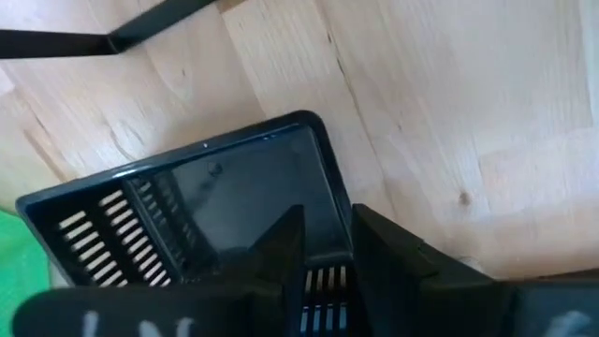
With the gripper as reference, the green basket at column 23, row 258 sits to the left.
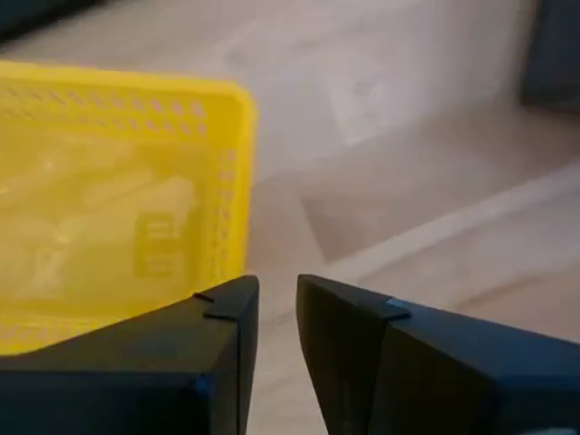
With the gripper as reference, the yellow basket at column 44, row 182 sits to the left.
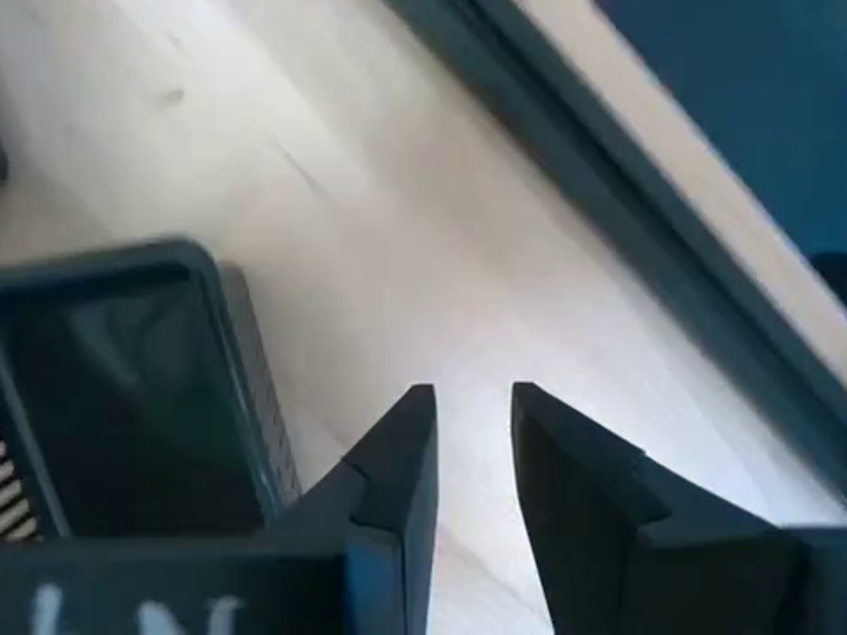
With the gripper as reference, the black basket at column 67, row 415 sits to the left.
